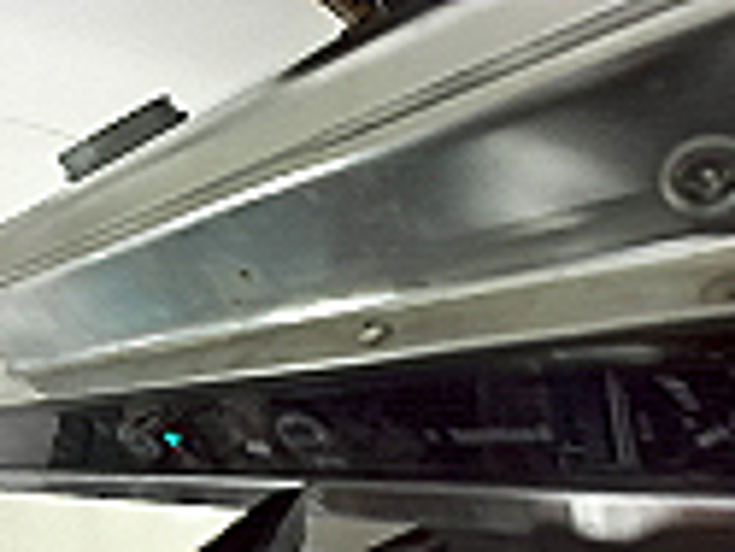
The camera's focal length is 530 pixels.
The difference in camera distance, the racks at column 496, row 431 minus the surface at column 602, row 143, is 0.9 inches.
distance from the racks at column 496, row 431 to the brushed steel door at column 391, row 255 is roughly 2.1 inches
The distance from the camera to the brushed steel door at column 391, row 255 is 5.6 inches.
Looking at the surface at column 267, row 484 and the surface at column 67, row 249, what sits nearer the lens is the surface at column 267, row 484.
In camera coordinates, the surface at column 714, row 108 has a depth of 3.8 inches.
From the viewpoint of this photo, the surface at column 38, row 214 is 9.0 inches away.
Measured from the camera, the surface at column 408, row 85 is 5.2 inches away.
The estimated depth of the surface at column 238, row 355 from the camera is 6.9 inches.
